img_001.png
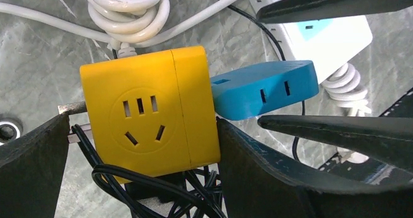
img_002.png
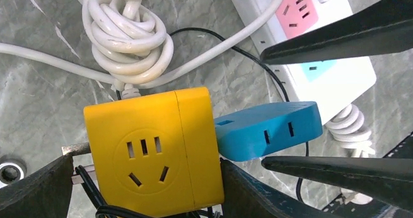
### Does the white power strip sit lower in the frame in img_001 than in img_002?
No

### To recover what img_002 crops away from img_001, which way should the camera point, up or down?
Down

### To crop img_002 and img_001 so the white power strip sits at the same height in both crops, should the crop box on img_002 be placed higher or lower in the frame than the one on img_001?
Lower

